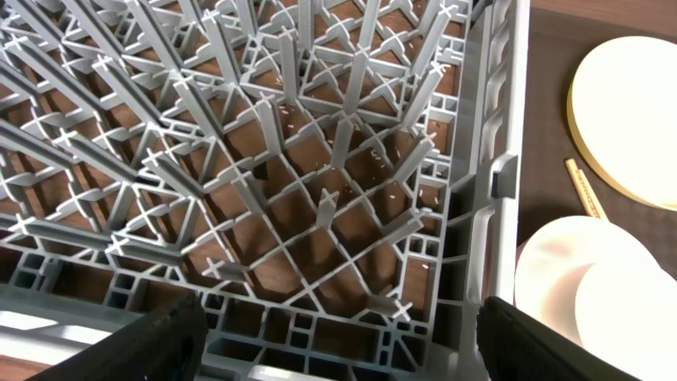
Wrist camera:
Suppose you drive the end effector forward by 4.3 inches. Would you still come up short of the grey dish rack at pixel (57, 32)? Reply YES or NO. YES
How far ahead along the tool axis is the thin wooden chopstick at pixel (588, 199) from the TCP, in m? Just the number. 0.204
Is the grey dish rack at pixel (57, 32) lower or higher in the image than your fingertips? higher
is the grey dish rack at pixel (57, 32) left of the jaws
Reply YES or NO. YES
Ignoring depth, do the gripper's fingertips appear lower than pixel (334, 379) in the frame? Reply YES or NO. NO
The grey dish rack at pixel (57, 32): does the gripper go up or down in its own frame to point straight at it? up
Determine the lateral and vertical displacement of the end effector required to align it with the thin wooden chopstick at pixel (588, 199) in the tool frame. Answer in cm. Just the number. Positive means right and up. 22.5, -7.1
